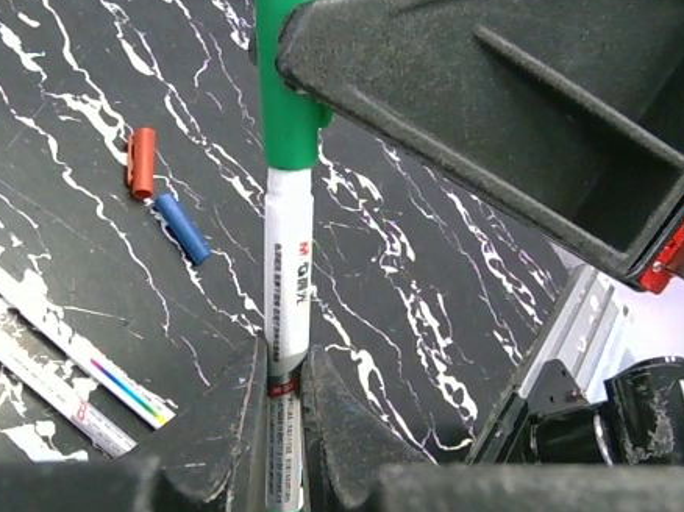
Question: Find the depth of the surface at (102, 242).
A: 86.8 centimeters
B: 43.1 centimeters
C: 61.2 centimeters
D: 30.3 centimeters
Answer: D: 30.3 centimeters

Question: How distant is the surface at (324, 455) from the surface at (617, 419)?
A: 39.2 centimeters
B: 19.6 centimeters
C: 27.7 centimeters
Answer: A: 39.2 centimeters

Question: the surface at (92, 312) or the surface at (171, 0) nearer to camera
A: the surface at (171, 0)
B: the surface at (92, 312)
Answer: B: the surface at (92, 312)

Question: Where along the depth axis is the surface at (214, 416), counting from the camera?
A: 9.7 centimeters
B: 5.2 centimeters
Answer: A: 9.7 centimeters

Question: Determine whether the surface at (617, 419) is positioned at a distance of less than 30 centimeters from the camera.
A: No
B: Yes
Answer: A: No

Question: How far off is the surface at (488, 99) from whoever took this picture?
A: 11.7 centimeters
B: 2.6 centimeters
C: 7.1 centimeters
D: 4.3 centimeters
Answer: A: 11.7 centimeters

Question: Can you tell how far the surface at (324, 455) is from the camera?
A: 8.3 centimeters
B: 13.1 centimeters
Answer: A: 8.3 centimeters

